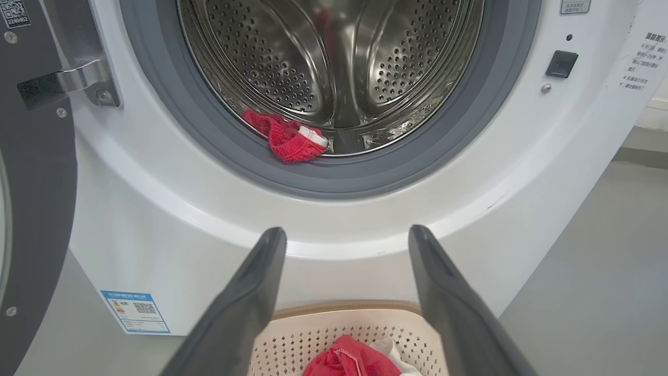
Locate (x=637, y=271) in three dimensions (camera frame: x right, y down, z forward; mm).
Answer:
(706, 196, 684)

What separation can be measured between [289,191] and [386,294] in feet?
0.668

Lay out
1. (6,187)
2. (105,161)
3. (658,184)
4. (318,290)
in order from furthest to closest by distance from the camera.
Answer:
1. (658,184)
2. (318,290)
3. (105,161)
4. (6,187)

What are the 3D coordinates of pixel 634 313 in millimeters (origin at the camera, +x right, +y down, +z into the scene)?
(611, 257, 597)

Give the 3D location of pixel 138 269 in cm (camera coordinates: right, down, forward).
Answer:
(-24.6, 10.4, 40.2)

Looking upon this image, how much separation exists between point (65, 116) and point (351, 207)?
0.881ft

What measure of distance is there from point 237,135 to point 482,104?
9.64 inches

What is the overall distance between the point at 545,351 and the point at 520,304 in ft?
0.300

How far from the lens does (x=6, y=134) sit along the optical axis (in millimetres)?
198

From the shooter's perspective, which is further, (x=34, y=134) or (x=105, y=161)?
(x=105, y=161)

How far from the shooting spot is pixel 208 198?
35.0cm

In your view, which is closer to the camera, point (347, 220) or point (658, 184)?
point (347, 220)

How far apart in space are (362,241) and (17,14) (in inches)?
13.95

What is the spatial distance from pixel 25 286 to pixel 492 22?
426 millimetres

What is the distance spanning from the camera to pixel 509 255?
0.386 metres

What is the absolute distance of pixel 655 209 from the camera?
87.2cm

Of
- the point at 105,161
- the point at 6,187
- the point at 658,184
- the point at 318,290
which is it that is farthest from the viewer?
the point at 658,184

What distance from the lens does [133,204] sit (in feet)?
1.097

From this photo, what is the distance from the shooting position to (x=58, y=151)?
0.239 metres

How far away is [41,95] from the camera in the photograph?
0.729 feet

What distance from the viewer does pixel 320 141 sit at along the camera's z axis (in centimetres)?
38.8

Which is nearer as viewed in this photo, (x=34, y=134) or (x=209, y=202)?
(x=34, y=134)

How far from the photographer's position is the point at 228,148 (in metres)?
0.315
